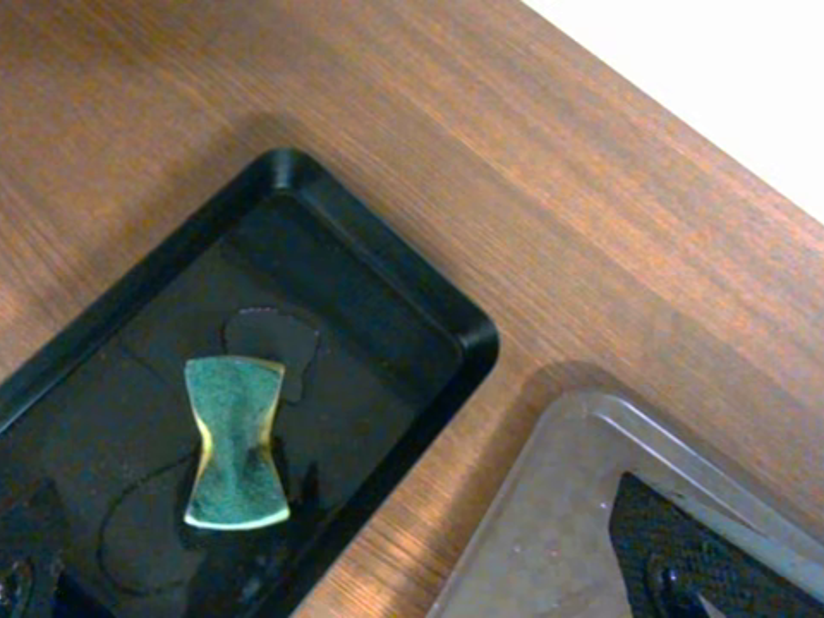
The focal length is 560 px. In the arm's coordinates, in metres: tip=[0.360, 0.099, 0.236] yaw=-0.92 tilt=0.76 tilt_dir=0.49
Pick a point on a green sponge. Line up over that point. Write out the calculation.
Green sponge: at (236, 500)
Spot straight below the gripper: (278, 484)
Gap right in the picture ~ -0.022 m
Gap up in the picture ~ -0.008 m
Picture right, in the arm's axes = (cos(yaw), sin(yaw)) = (cos(-0.92), sin(-0.92)) = (0.606, -0.796)
Picture up, in the arm's axes = (-sin(yaw), cos(yaw)) = (0.796, 0.606)
Move = gap right * picture right + gap up * picture up = -0.022 * (0.606, -0.796) + (-0.008) * (0.796, 0.606) = (-0.020, 0.013) m
New position = tip + move = (0.360, 0.099) + (-0.020, 0.013) = (0.340, 0.112) m
Distance to move = sqrt((-0.020)**2 + 0.013**2) = 0.024 m
Lined up before moving (within 0.02 m)? 0.024 >= 0.02, so no
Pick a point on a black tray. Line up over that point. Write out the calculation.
Black tray: at (282, 251)
Spot straight below the gripper: (278, 484)
Gap right in the picture ~ -0.003 m
Gap up in the picture ~ 0.145 m
Picture right, in the arm's axes = (cos(yaw), sin(yaw)) = (cos(-0.92), sin(-0.92)) = (0.606, -0.796)
Picture up, in the arm's axes = (-sin(yaw), cos(yaw)) = (0.796, 0.606)
Move = gap right * picture right + gap up * picture up = -0.003 * (0.606, -0.796) + 0.145 * (0.796, 0.606) = (0.114, 0.090) m
New position = tip + move = (0.360, 0.099) + (0.114, 0.090) = (0.474, 0.189) m
Distance to move = sqrt(0.114**2 + 0.090**2) = 0.145 m
Lined up before moving (within 0.02 m)? 0.145 >= 0.02, so no
